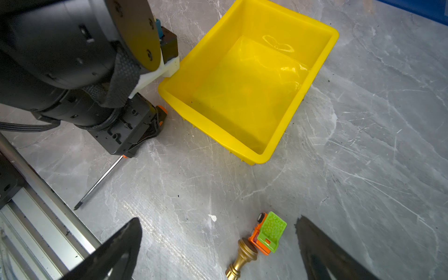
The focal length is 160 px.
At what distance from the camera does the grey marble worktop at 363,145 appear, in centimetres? About 27.0 centimetres
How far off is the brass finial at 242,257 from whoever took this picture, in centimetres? About 21.8 centimetres
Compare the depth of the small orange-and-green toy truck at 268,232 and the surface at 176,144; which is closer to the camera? The small orange-and-green toy truck at 268,232
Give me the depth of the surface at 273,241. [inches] About 8.3 inches
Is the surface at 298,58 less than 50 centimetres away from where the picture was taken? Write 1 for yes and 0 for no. 1
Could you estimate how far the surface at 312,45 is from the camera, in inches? About 11.3 inches
